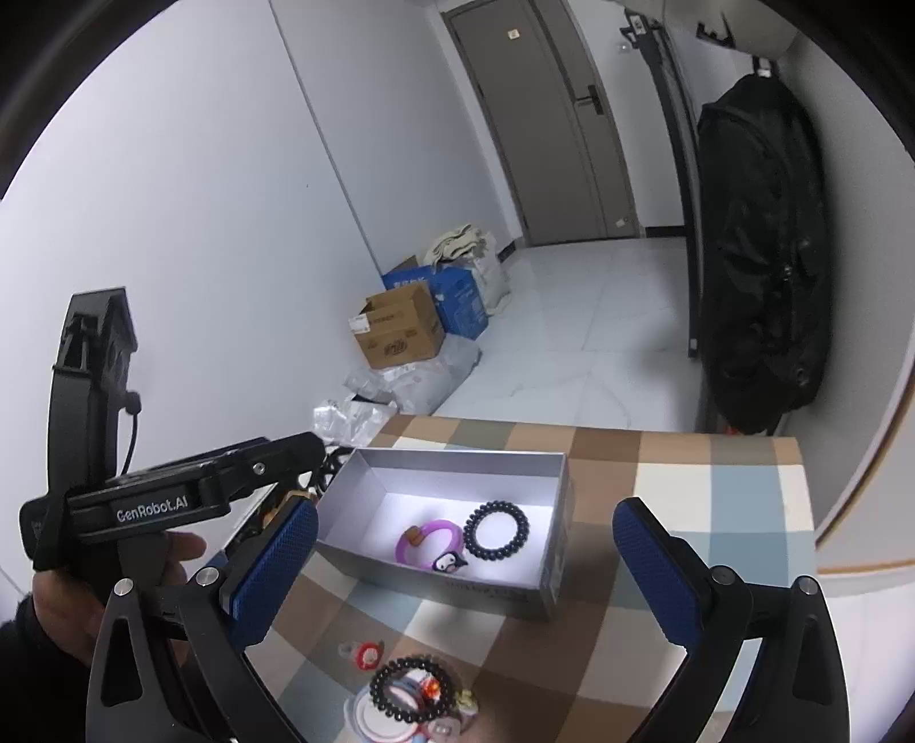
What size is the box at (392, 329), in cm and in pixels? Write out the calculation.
Actual size ≈ 29.0 cm
Opposite edges: (357, 341), (437, 315)
Size in pixels = sqrt((437 - 357)^2 + (341 - 315)^2) = 84 px
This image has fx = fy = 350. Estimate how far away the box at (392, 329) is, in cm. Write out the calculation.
Distance from the camera = focal length * actual size / size in pixels = 350 * 29.0 / 84 = 120.8 cm
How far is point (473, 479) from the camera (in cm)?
26.9
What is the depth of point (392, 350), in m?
1.184
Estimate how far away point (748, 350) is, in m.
0.319
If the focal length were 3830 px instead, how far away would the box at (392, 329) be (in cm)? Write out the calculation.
Distance from the camera = focal length * actual size / size in pixels = 3830 * 29.0 / 84 = 1322.3 cm
